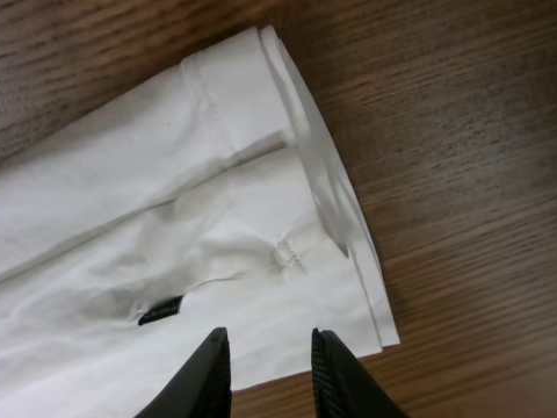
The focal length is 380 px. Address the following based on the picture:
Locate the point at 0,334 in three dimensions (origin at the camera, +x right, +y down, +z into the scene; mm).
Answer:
(-134, 61, 181)

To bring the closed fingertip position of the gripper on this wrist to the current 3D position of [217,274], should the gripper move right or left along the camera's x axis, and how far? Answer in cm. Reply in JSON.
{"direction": "left", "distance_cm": 2.8}

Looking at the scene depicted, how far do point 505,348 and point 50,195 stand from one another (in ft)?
0.872

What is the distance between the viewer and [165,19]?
120 millimetres

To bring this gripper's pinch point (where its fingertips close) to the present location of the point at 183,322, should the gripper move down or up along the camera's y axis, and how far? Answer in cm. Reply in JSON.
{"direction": "down", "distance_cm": 2.2}

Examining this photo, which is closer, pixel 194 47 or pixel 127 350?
pixel 194 47

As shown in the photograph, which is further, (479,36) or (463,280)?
(463,280)

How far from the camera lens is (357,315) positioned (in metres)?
0.200

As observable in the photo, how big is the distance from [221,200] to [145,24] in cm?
6.7

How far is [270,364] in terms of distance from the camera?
21.5 centimetres

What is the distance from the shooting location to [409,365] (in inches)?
9.16

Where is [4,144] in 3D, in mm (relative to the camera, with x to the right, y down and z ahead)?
(-99, -23, 135)

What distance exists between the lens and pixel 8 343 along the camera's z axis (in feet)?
0.606

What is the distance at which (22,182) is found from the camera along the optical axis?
5.63 inches

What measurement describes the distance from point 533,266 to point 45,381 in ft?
0.882

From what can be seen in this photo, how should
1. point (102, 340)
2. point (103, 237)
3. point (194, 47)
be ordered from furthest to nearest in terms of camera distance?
point (102, 340) > point (103, 237) > point (194, 47)

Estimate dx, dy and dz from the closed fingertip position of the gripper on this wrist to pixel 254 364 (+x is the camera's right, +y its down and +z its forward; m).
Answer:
(-0.014, 0.054, 0.119)

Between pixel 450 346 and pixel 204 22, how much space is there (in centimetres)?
22.0

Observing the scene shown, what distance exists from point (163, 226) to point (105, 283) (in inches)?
1.62

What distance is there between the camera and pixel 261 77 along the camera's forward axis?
12.8 centimetres

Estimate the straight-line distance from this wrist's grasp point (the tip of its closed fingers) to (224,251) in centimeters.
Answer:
8.0

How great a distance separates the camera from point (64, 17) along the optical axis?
116 millimetres

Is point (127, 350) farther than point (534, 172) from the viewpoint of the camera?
Yes

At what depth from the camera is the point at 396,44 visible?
0.132 meters

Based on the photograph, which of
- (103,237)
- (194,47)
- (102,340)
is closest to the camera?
(194,47)

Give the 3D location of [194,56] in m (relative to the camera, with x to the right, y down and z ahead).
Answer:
(-0.028, -0.051, 0.126)

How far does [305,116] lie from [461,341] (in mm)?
176
